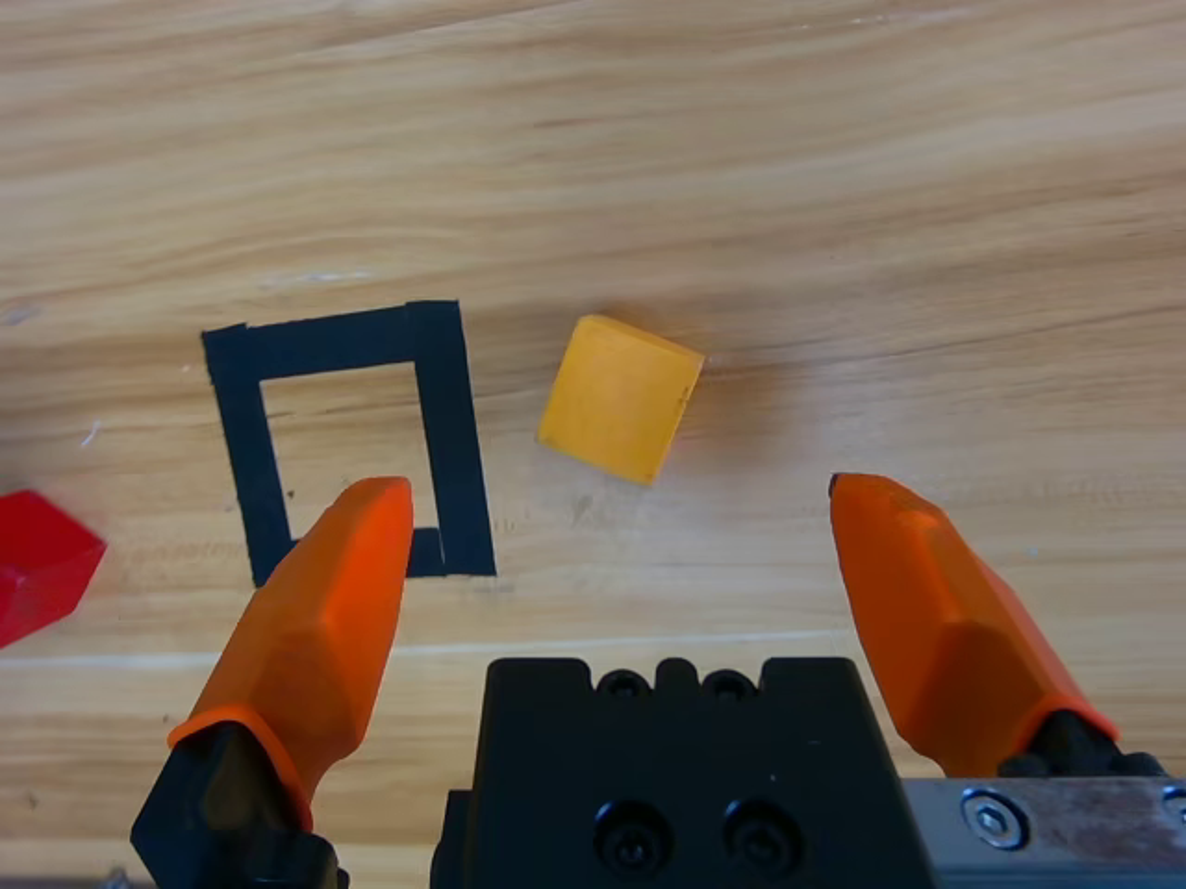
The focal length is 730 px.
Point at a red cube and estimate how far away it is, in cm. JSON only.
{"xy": [50, 554], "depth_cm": 27.9}
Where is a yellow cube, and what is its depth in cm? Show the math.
Pixel: (623, 388)
Opposite edges: (592, 463), (644, 333)
Size in the image = sqrt((644 - 592)^2 + (463 - 333)^2) = 140 px
Actual size: about 4.2 cm
Distance = focal length * actual size / size in the image = 730 * 4.2 / 140 = 21.9 cm
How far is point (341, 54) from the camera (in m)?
0.242
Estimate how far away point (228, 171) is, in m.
0.257
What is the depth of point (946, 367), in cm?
23.5
